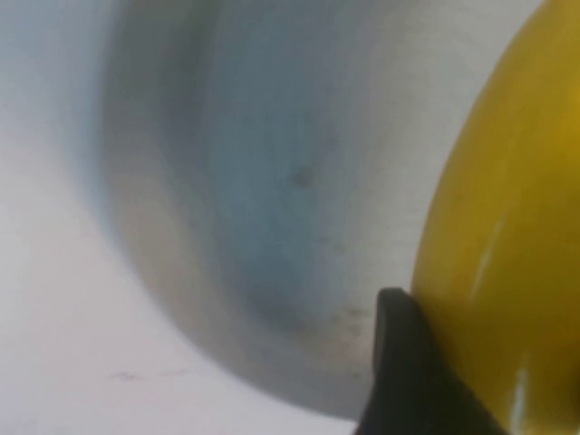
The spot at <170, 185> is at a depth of 7 in.
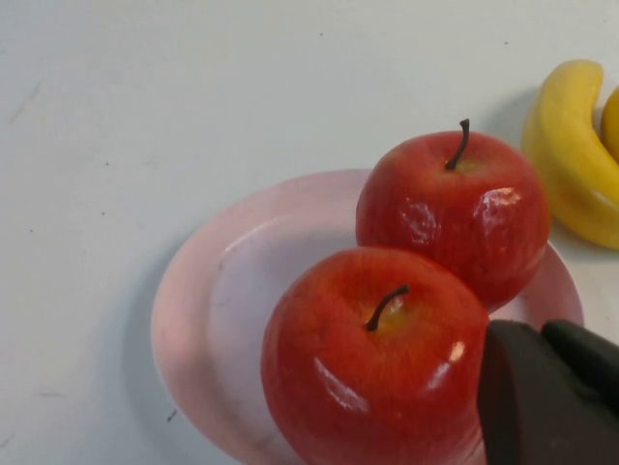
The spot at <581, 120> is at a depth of 12 in.
